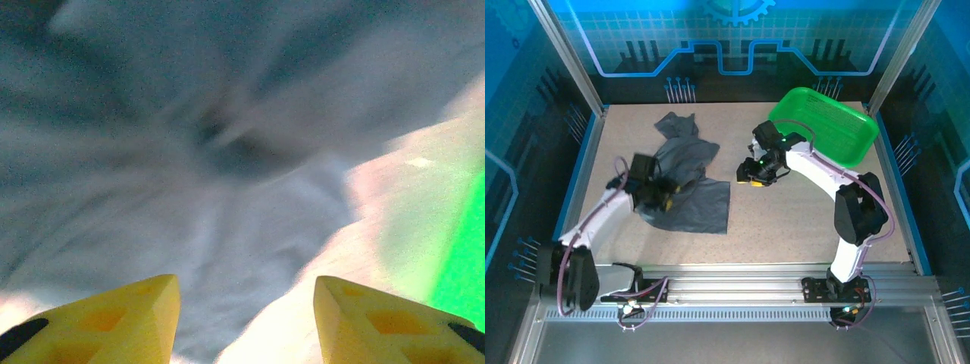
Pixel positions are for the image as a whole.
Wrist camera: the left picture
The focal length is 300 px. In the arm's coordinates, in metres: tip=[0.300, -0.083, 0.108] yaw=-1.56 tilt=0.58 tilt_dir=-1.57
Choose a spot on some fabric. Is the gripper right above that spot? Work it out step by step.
Fabric: pixel (227, 152)
Where the gripper would land: (153, 176)
Gap right in the image ≈ 0.047 m
Gap up in the image ≈ 0.004 m
Image right, in the arm's axes = (cos(yaw), sin(yaw)) = (cos(-1.56), sin(-1.56)) = (0.011, -1.000)
Image up, in the arm's axes = (-sin(yaw), cos(yaw)) = (1.000, 0.011)
Move = gap right * image right + gap up * image up = 0.047 * (0.011, -1.000) + 0.004 * (1.000, 0.011) = (0.005, -0.047) m
New position = tip + move = (0.300, -0.083) + (0.005, -0.047) = (0.305, -0.130) m
Distance to move = sqrt(0.005^2 + (-0.047)^2) = 0.047 m
Lined up (within 0.02 m)? 0.047 >= 0.02, so no
